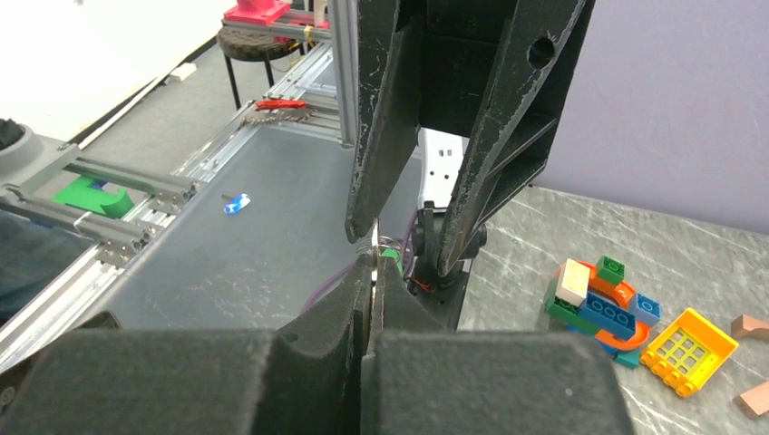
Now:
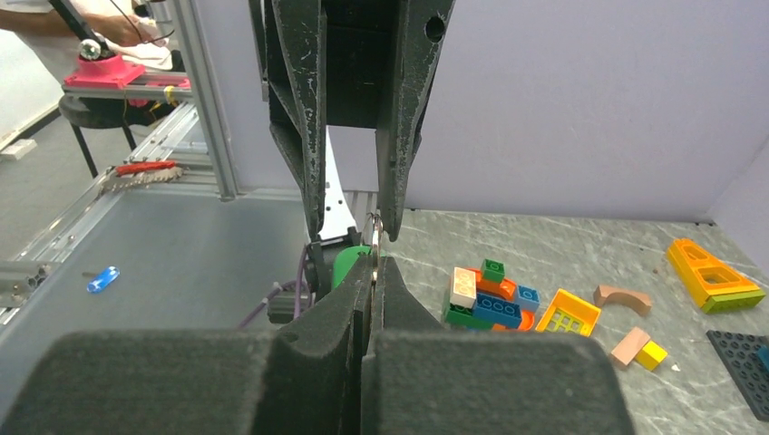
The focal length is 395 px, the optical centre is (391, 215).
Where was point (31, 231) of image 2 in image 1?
[186, 145]
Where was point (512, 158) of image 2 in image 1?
[663, 146]
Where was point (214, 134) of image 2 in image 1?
[344, 80]
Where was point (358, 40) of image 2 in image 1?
moved
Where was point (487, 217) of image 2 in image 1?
[614, 209]
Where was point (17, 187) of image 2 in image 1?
[180, 105]
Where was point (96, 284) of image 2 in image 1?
[231, 207]
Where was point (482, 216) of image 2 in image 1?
[609, 206]
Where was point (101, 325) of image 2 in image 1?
[231, 244]
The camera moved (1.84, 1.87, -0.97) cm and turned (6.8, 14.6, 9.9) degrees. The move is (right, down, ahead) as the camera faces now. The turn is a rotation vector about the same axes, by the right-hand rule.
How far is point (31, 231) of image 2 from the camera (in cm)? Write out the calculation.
Same point in image 1: (186, 145)
Lens distortion: small
Corrected for the turn = (186, 145) rotated by (-6.8, -14.6, -9.9) degrees = (31, 236)
Shift in y = 236 - 231 = 5 px, too small to triangulate
Depth ~ 176.4 cm
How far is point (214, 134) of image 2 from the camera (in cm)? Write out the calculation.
Same point in image 1: (344, 80)
Lens distortion: small
Corrected for the turn = (344, 80) rotated by (-6.8, -14.6, -9.9) degrees = (220, 142)
Shift in y = 142 - 134 = 8 px, too small to triangulate
Depth ~ 70.2 cm
